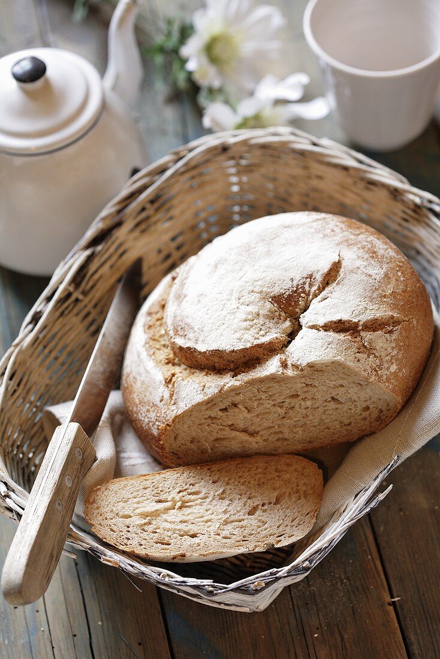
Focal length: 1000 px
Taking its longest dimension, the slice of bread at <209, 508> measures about 15 centimetres.
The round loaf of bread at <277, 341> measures 21 centimetres across.
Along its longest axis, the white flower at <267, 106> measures 10 centimetres.
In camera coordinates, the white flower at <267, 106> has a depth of 81 centimetres.
